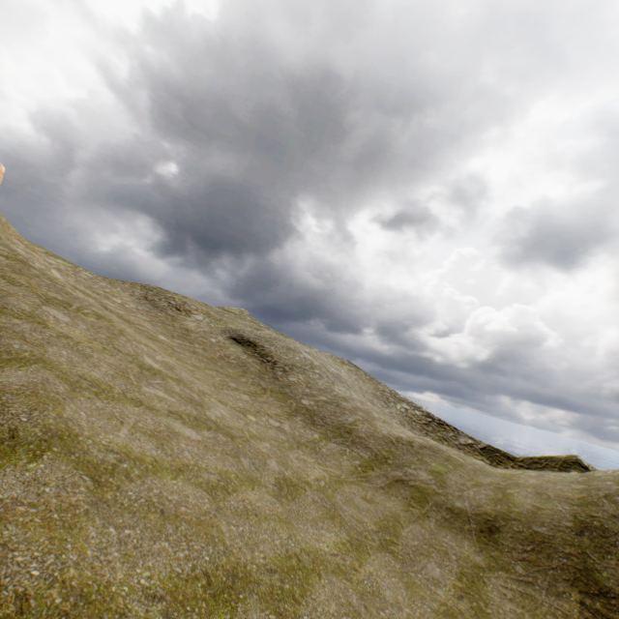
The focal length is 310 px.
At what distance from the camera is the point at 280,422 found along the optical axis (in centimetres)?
1902

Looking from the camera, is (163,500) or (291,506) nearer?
(163,500)

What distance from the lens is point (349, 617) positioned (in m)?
7.32

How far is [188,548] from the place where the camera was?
628 centimetres

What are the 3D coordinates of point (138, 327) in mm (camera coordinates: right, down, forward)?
(-12858, 1348, 23312)

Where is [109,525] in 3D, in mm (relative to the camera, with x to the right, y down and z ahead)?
(-3622, 3921, 5613)

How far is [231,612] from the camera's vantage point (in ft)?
19.0

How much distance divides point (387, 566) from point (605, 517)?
1061 cm

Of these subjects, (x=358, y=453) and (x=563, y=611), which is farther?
(x=358, y=453)

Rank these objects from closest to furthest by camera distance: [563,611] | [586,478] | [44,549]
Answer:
[44,549], [563,611], [586,478]

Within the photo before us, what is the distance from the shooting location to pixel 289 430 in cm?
1830

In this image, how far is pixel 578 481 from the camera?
16656mm

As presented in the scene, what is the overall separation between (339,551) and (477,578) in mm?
5285

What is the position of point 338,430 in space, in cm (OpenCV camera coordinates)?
(184, 784, 2000)

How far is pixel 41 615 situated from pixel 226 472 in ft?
20.6

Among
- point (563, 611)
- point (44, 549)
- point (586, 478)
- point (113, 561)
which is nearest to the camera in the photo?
point (44, 549)

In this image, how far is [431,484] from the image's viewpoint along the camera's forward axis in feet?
53.2

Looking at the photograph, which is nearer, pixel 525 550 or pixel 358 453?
pixel 525 550

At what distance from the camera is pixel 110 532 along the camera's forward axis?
551 centimetres

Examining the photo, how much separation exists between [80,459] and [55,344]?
16.7 feet

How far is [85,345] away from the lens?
11.1 metres

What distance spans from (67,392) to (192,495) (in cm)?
416

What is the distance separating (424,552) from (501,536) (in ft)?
13.4
